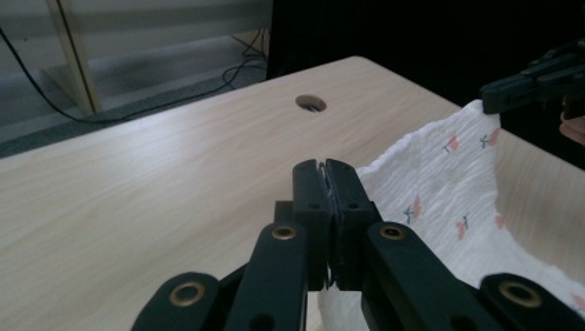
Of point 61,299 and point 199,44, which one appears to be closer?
point 61,299

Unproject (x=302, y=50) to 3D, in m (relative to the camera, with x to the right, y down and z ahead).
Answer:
(0.043, -0.496, 1.283)

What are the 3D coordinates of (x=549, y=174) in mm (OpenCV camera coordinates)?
(378, 13, 437)

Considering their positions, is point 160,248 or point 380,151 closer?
point 160,248

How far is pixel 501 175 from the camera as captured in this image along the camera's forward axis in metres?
0.41

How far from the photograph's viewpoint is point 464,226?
28.6 centimetres

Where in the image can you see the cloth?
[442, 200]

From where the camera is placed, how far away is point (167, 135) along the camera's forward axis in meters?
0.35

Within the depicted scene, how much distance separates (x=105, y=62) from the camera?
1.59 meters

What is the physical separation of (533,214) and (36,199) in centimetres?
53.5

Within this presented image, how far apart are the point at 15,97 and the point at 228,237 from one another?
1.58 m

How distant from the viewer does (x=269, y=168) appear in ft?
1.13

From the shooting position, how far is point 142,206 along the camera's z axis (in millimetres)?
279

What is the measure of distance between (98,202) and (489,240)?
380 mm

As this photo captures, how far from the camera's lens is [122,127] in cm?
35.1

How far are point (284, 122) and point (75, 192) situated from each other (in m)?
0.25

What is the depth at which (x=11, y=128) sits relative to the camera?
3.846 feet

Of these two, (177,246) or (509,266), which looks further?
(509,266)
